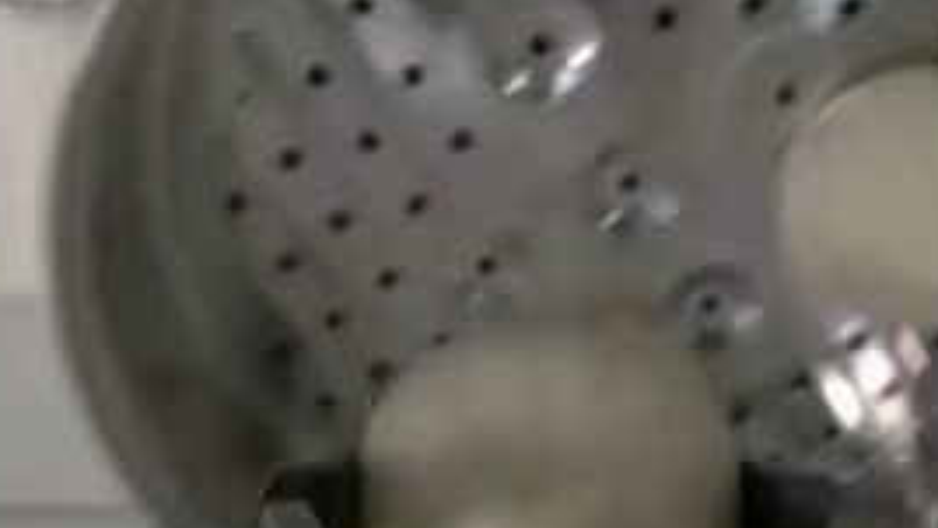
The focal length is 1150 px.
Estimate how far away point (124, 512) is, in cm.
60.4
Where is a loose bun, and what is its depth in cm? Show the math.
Pixel: (915, 190)
Edge pixels: (918, 68), (918, 326)
Size in pixels = 326 - 68 = 258 px
Real size ≈ 7.3 cm
Distance from the camera = focal length · real size / size in pixels = 1150 · 7.3 / 258 = 32.5 cm
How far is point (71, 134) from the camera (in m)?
0.25
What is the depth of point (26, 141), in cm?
28.0
